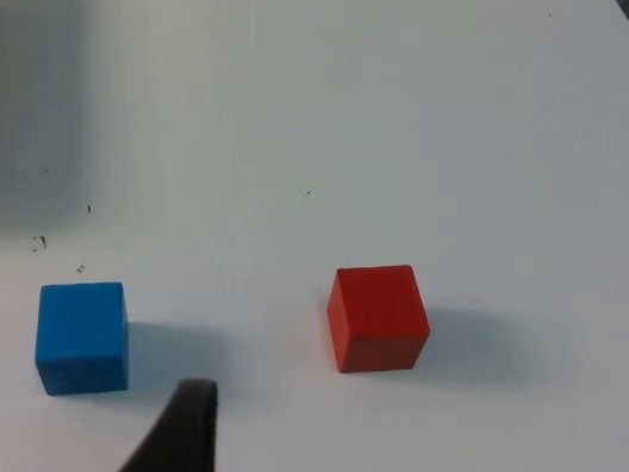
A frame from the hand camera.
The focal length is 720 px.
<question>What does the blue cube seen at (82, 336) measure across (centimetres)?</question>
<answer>The blue cube seen at (82, 336): about 5.2 centimetres.</answer>
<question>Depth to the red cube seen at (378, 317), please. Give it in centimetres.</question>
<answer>Its depth is about 43.1 centimetres.</answer>
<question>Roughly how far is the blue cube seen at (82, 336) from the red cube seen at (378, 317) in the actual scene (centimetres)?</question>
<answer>Roughly 17.3 centimetres.</answer>
